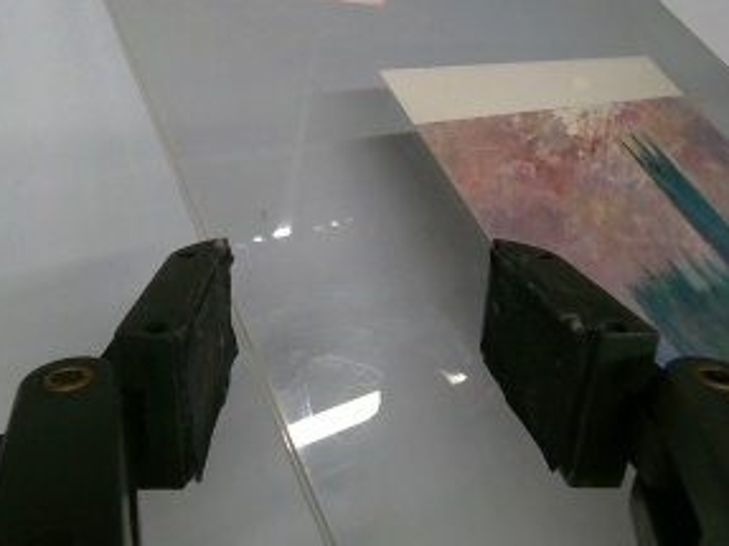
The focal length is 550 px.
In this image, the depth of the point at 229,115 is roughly 163 mm.
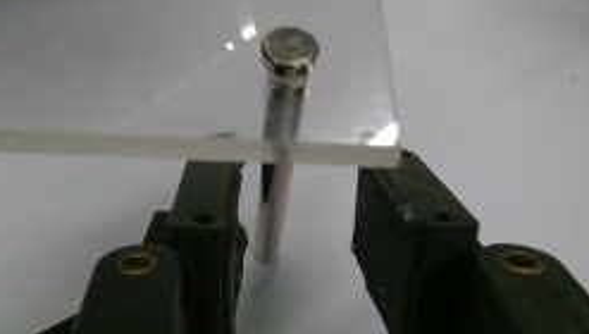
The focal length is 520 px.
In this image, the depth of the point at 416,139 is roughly 165 mm.
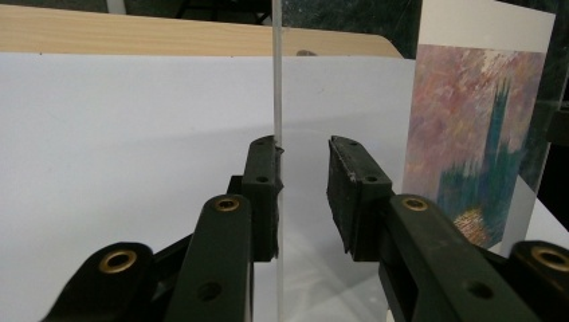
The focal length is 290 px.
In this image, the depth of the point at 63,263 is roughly 197 mm.
